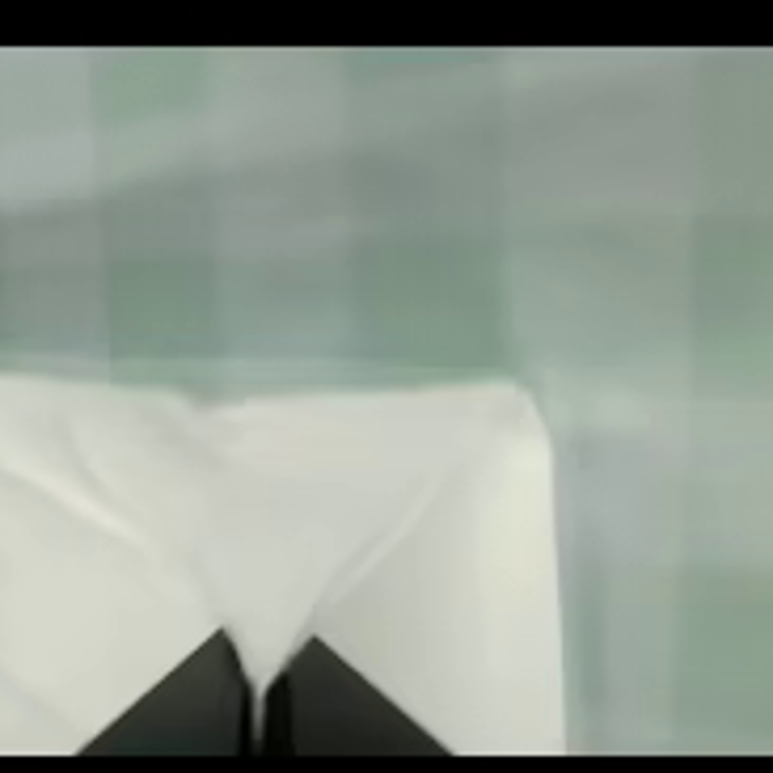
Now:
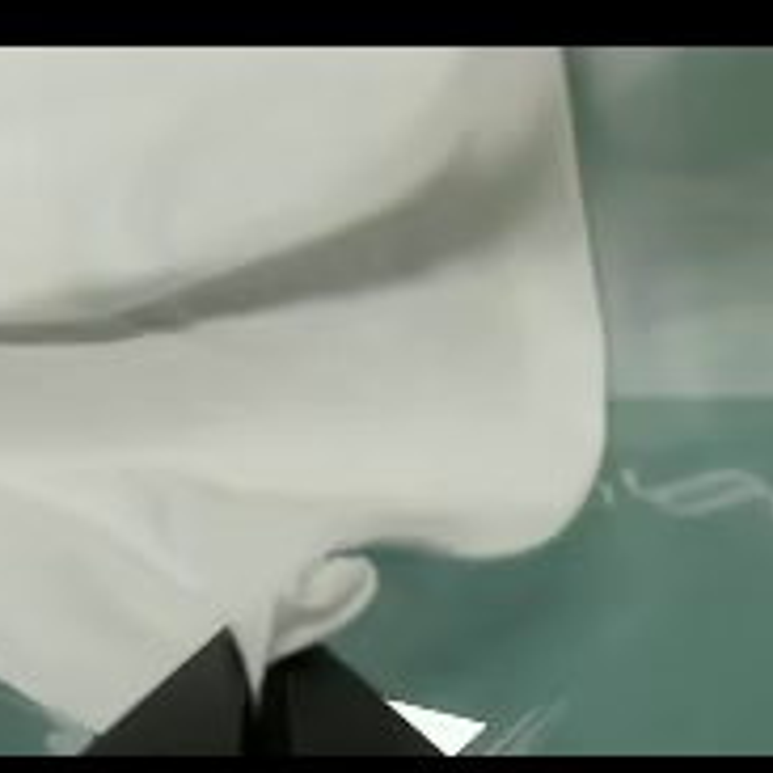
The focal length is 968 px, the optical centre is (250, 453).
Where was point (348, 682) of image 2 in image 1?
on the gripper
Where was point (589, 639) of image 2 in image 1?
out of view
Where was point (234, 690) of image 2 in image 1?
on the gripper
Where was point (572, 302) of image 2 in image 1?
out of view
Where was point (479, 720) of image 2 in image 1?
out of view
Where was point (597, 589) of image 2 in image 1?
out of view
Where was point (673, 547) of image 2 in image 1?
out of view
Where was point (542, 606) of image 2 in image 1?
out of view
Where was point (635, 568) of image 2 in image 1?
out of view
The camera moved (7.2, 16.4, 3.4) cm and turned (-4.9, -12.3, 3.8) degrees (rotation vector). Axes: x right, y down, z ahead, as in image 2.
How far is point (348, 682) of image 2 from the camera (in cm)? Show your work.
Same point in image 1: it moves with the camera, so can't triangulate
Depth ≈ 15.7 cm
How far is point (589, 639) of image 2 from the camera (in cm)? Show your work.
Same point in image 1: out of view, so can't triangulate
Depth ≈ 23.7 cm
